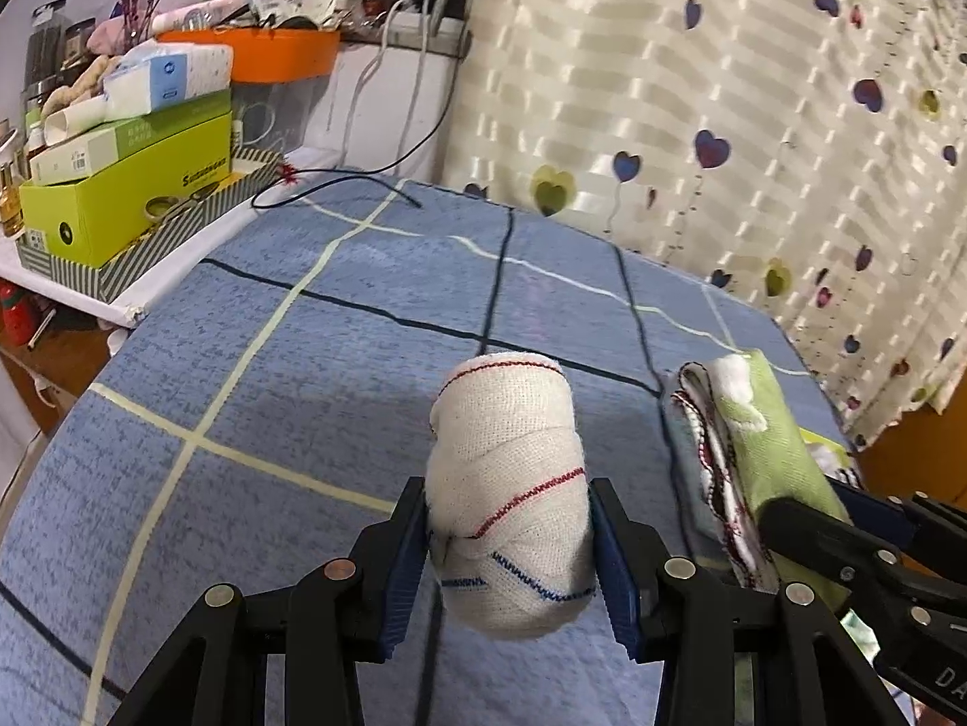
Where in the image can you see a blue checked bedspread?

x=270, y=416

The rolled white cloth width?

4.2 centimetres

